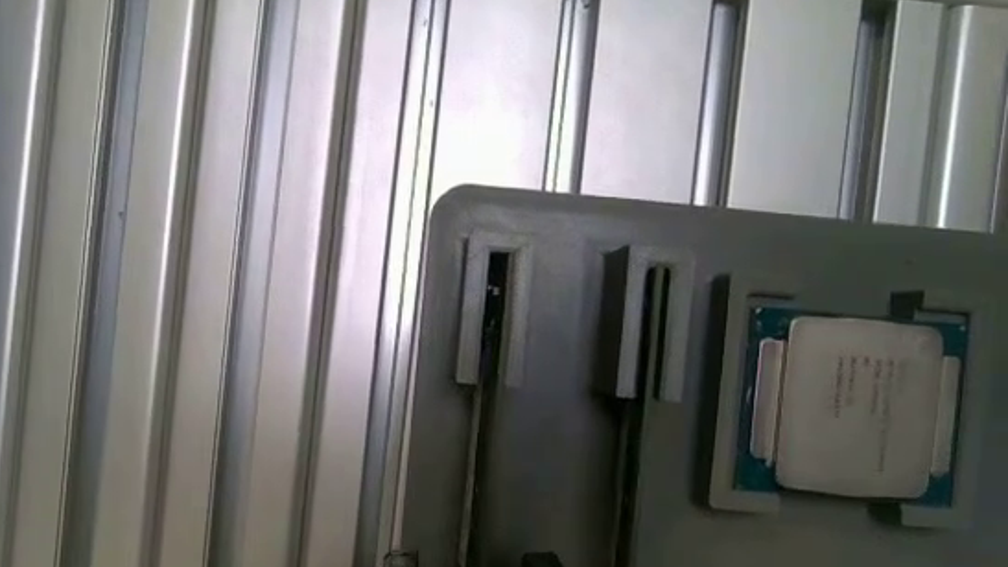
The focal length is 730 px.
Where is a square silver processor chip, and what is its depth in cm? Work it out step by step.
Position in the image: (857, 404)
Endpoints: (848, 496), (867, 321)
Span in the image = sqrt((867 - 848)^2 + (496 - 321)^2) = 176 px
Real span ≈ 4.2 cm
Depth = focal length * real span / span in the image = 730 * 4.2 / 176 = 17.4 cm
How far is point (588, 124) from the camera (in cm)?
19.4
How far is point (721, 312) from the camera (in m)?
0.181
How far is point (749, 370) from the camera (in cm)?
17.5
